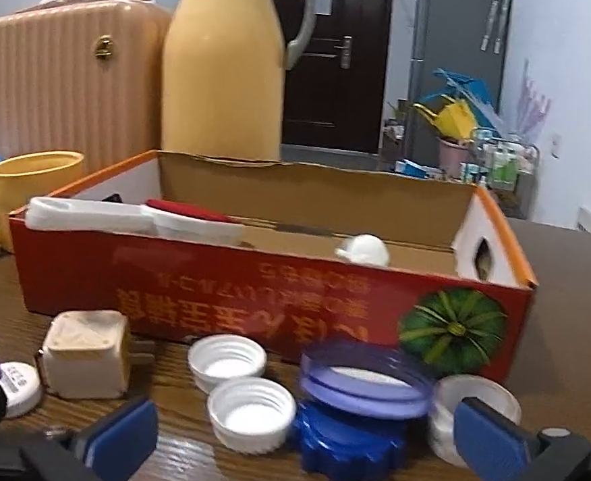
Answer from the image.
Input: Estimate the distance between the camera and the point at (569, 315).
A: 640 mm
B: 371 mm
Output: B
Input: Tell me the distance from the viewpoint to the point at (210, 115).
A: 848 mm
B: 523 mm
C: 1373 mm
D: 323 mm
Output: B
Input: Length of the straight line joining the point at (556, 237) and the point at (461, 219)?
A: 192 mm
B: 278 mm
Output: A
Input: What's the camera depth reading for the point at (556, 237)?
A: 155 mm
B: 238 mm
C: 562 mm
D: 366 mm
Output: C
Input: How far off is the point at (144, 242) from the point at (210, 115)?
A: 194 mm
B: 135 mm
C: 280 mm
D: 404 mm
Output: C
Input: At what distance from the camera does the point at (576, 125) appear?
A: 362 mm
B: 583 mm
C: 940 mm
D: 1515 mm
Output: D
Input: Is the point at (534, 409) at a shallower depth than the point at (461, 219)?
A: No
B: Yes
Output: B
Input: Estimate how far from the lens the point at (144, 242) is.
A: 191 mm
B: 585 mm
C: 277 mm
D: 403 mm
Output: C
